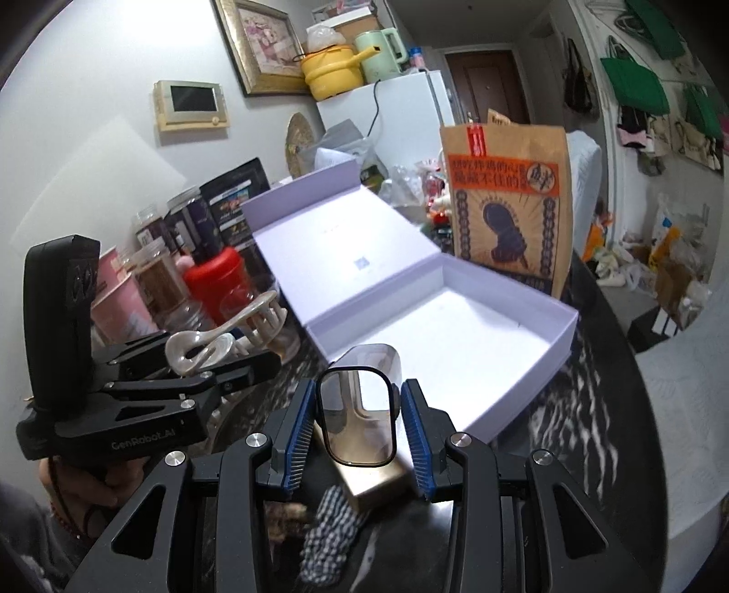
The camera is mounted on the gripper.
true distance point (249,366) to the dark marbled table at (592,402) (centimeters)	29.9
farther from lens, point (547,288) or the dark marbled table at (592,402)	point (547,288)
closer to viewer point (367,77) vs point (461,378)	point (461,378)
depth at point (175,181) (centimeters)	44.4
